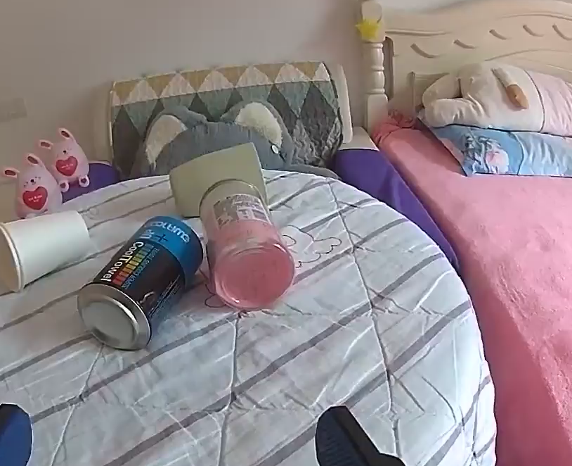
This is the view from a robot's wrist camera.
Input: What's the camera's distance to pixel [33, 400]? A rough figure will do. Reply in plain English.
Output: I'd estimate 253 millimeters.
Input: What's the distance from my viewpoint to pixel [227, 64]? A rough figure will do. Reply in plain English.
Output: About 1326 millimeters from the camera.
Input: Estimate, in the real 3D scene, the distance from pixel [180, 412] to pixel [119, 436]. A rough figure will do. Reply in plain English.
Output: It comes to 43 millimeters.
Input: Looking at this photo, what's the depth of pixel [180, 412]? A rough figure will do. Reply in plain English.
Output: The camera is 255 millimeters from pixel [180, 412].
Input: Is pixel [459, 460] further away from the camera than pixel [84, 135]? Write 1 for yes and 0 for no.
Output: 0
